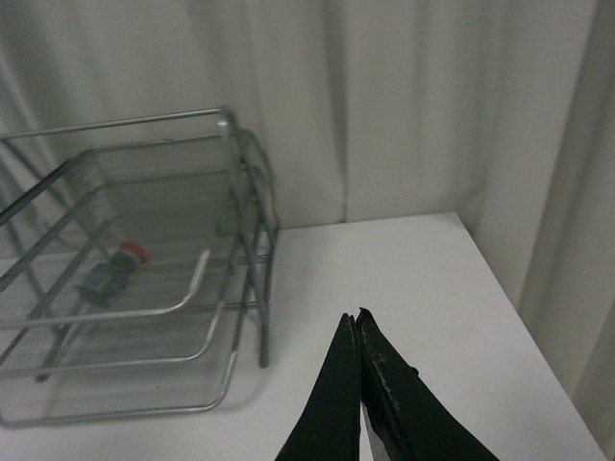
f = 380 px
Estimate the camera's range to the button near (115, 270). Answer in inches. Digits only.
17.6
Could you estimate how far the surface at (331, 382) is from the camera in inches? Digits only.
2.9
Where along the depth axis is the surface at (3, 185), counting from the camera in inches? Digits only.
22.5
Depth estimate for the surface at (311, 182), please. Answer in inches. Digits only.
23.7
